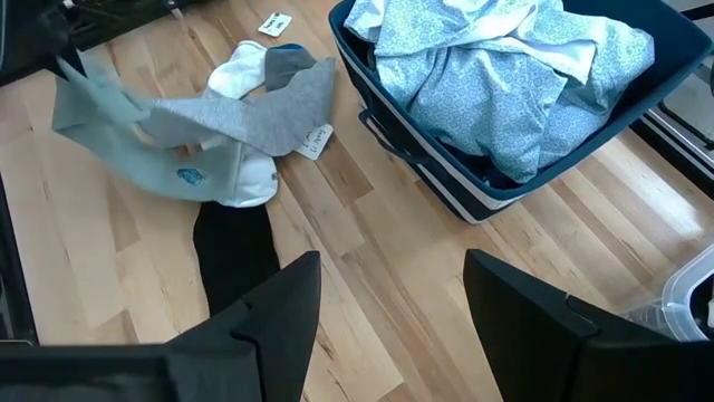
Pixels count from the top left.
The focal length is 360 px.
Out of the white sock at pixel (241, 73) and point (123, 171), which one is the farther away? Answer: the white sock at pixel (241, 73)
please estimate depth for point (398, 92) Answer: 36.5cm
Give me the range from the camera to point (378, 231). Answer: 42.3cm
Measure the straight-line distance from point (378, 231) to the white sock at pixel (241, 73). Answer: 30.8cm
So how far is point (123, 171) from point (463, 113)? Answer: 38.2cm
